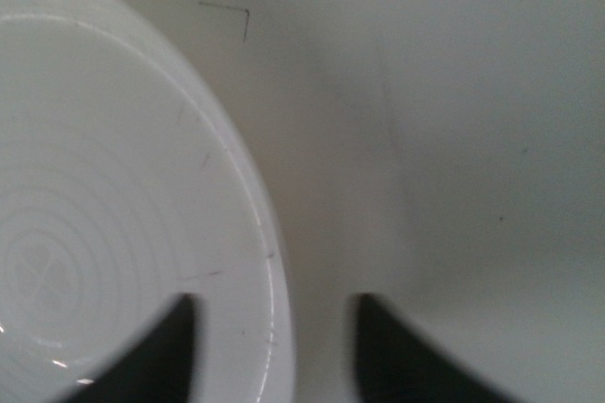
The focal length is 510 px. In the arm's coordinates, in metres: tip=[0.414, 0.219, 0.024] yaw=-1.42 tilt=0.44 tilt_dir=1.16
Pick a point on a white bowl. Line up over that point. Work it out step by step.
White bowl: pixel (78, 202)
Going straight down, the gripper lands at: (294, 314)
Gap right in the picture ≈ -0.067 m
Gap up in the picture ≈ 0.028 m
Picture right, in the arm's axes = (cos(yaw), sin(yaw)) = (cos(-1.42), sin(-1.42)) = (0.150, -0.989)
Picture up, in the arm's axes = (-sin(yaw), cos(yaw)) = (0.989, 0.150)
Move = gap right · picture right + gap up · picture up = -0.067 · (0.150, -0.989) + 0.028 · (0.989, 0.150) = (0.018, 0.070) m
Goal = tip + move = (0.414, 0.219) + (0.018, 0.070) = (0.432, 0.289) m
Length of the move = √(0.018² + 0.070²) = 0.072 m
Lined up to begin with (within 0.02 m)? 0.072 ≥ 0.02, so no
